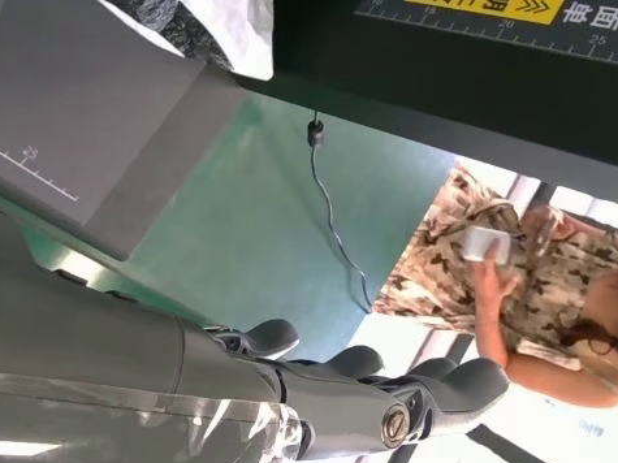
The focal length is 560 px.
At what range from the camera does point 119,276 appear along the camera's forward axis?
0.391 meters

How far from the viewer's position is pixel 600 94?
0.207 meters

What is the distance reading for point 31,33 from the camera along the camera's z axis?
0.264 m

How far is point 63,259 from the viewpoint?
37.1cm

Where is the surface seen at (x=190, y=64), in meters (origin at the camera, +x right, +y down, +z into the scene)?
(-0.067, -0.096, 0.326)

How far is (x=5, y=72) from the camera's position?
0.862 feet

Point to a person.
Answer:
(578,301)

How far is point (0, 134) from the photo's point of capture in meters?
0.270

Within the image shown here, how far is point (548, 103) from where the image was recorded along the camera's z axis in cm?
21.6

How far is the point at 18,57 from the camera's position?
264 mm
